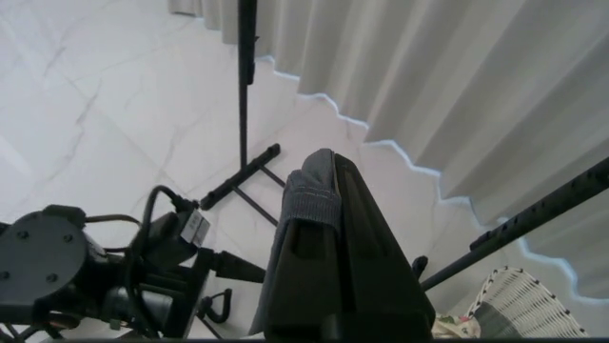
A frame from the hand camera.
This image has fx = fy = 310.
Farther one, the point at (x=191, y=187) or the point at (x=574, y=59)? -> the point at (x=191, y=187)
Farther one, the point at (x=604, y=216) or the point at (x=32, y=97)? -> the point at (x=32, y=97)
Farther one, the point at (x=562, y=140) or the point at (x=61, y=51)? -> the point at (x=61, y=51)
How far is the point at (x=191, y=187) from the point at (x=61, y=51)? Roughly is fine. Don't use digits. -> ninety-nine centimetres
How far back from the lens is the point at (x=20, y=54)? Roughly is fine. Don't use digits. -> one hundred thirty-seven centimetres
